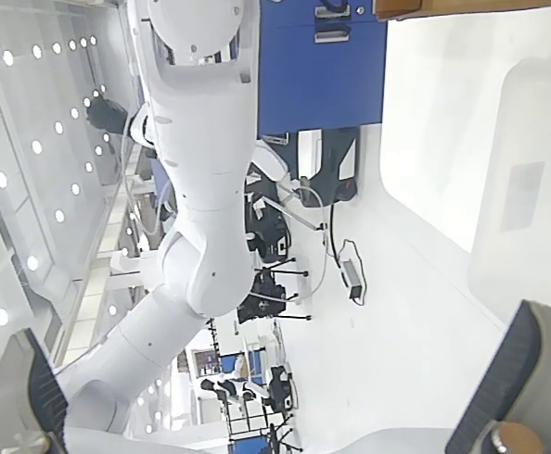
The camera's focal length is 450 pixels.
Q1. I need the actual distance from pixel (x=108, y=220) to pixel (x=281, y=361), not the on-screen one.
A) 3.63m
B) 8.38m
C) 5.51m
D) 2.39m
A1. A)

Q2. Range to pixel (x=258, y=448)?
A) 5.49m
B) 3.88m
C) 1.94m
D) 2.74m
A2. B)

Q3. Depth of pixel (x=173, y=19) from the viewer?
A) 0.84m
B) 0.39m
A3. B)

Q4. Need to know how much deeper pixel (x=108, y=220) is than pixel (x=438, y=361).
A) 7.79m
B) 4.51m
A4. B)

